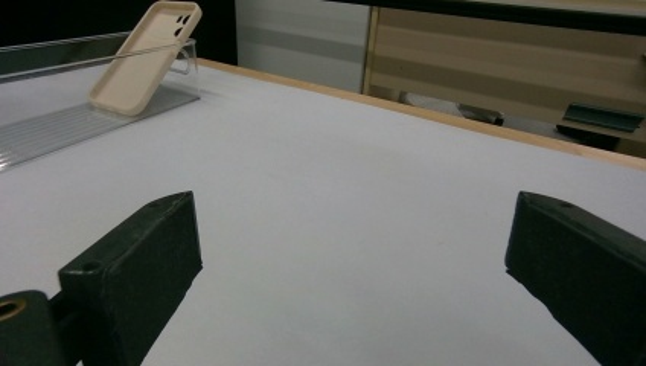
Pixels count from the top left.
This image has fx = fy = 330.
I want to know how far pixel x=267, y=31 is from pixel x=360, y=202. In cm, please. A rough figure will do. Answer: ~162 centimetres
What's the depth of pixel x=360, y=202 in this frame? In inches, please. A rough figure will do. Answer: Estimated at 11 inches.
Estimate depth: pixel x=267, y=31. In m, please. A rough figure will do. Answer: Depth: 1.66 metres.
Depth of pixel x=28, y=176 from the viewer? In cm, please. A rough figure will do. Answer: Estimated at 28 centimetres.
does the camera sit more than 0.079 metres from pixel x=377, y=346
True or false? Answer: true
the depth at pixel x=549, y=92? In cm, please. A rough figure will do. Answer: Depth: 122 centimetres.
